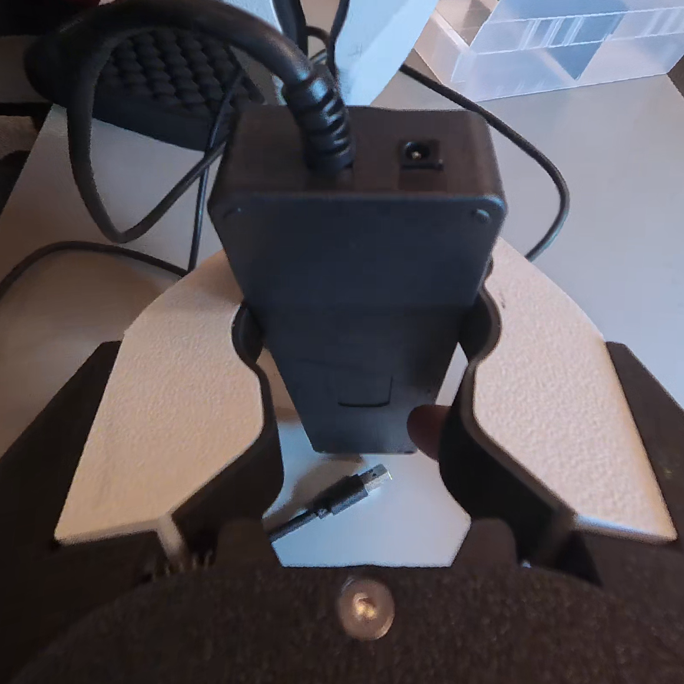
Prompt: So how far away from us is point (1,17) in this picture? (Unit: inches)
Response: Around 27.9 in.

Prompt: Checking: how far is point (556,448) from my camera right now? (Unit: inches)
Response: 2.8 in, roughly.

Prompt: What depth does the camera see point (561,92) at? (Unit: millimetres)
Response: 407 mm from the camera.

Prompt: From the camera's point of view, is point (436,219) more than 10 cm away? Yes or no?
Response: no

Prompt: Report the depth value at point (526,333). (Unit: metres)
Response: About 0.091 m.

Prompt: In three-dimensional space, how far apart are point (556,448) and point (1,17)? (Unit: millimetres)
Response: ~1005 mm

